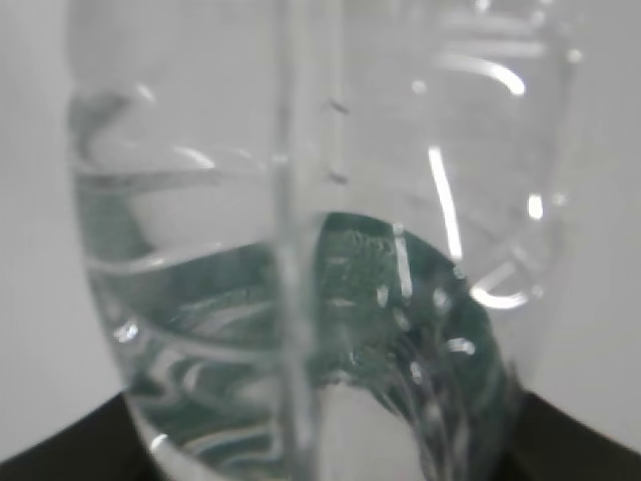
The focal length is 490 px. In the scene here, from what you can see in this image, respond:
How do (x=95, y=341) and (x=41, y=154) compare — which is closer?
(x=41, y=154)

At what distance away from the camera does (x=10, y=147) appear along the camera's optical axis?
26.5cm

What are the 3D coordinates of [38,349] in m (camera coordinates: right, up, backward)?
(-0.164, -0.073, -0.286)

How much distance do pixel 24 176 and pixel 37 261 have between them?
0.160 feet

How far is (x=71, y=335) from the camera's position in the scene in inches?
12.56

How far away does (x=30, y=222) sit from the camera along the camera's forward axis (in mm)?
281

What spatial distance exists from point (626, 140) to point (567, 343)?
0.123 meters

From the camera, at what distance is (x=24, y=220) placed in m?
0.275

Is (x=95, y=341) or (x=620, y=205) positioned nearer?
(x=620, y=205)

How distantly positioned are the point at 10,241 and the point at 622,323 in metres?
0.340

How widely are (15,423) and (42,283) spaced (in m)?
0.077

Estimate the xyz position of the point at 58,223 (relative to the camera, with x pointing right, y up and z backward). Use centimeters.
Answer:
(-16.4, -0.1, -30.7)

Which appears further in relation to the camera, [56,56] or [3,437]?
[56,56]

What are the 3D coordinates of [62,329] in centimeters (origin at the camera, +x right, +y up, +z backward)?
(-16.2, -6.7, -30.9)

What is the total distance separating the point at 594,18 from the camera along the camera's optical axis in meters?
0.304

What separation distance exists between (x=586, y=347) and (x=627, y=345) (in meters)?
0.021

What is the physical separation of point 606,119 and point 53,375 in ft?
1.196

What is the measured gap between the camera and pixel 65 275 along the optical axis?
0.314 metres

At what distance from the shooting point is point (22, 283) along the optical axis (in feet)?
0.896

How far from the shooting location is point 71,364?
0.319 metres

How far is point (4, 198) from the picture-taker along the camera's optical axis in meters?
0.260
